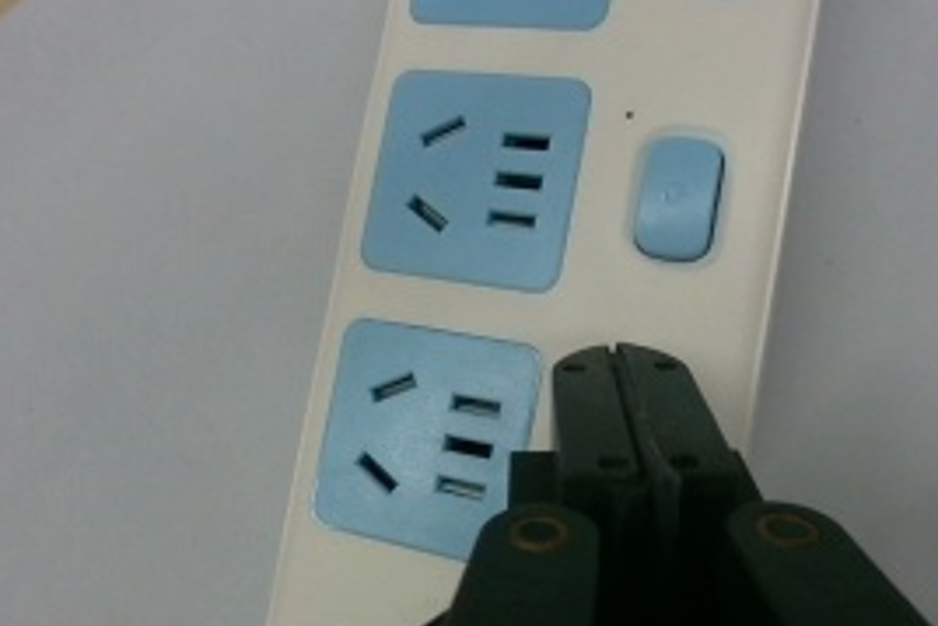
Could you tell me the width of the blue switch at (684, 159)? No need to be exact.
1 cm
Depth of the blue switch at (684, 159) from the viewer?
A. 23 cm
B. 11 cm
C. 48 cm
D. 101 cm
B
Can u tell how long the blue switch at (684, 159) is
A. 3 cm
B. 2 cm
B
